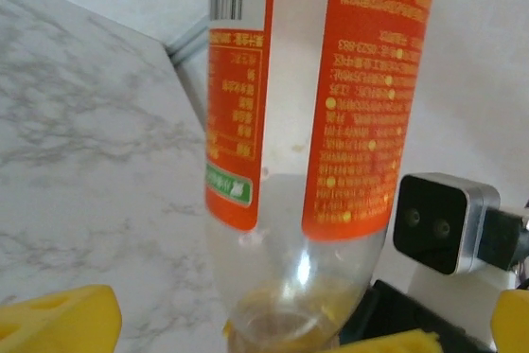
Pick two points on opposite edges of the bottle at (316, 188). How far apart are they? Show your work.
Actual span ~ 5.1 cm
Edges: (205, 185), (394, 191)
Span in the image = sqrt((394 - 205)**2 + (191 - 185)**2) = 189 px
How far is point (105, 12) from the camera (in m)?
0.584
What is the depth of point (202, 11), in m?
0.692
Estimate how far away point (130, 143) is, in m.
0.504
